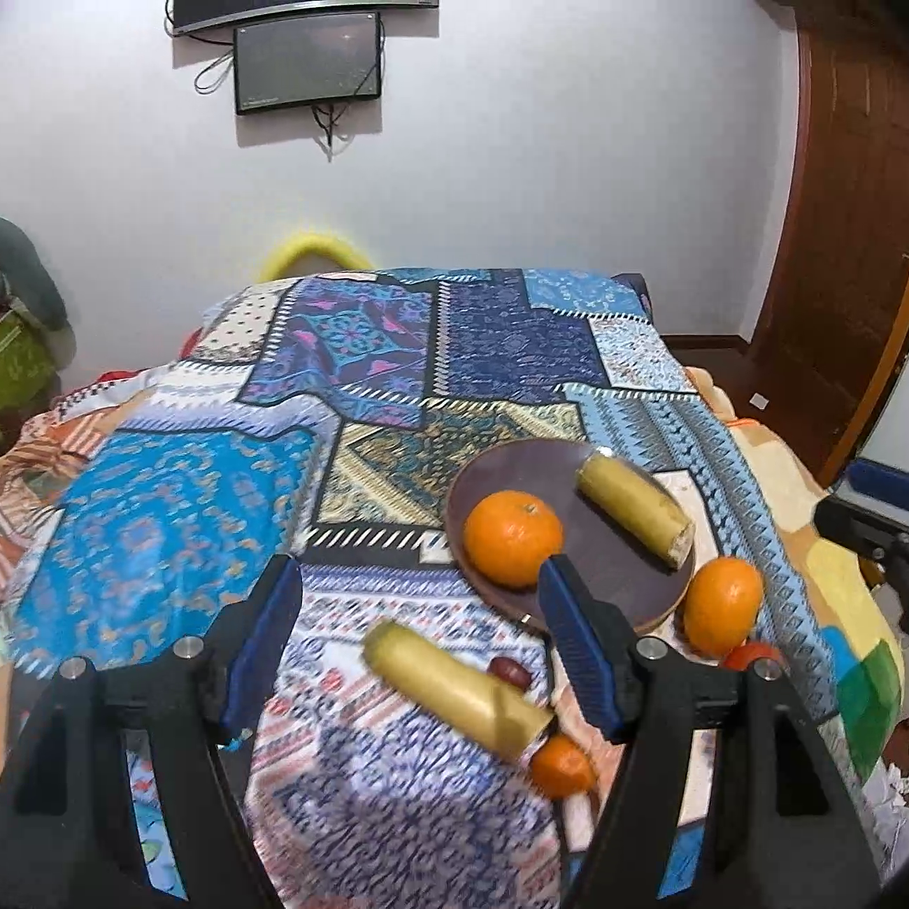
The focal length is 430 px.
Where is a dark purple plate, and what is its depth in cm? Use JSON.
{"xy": [613, 563], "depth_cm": 28.1}
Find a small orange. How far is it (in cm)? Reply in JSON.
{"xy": [512, 531], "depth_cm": 24.6}
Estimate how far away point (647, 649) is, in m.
0.070
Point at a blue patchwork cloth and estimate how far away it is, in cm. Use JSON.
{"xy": [566, 291], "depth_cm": 57.2}
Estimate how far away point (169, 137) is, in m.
0.808
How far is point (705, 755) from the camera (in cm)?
16.4
